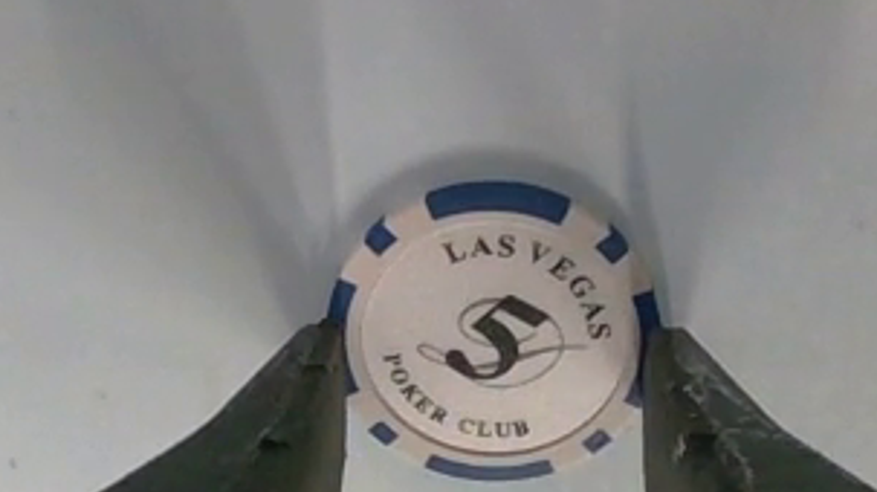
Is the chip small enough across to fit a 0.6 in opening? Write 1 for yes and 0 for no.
0
